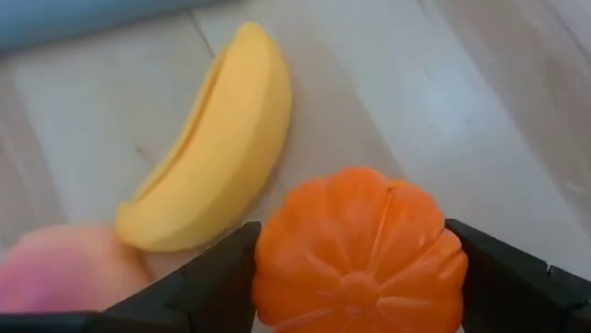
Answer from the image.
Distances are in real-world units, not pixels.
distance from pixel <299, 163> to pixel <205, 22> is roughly 7.8 cm
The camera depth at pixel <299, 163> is 14.8 cm.
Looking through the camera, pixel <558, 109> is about 12.7 cm away.
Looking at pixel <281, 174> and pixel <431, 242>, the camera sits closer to pixel <431, 242>.
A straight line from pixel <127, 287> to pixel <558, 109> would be 16.8 cm long.
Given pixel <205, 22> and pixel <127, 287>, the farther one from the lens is pixel <205, 22>.
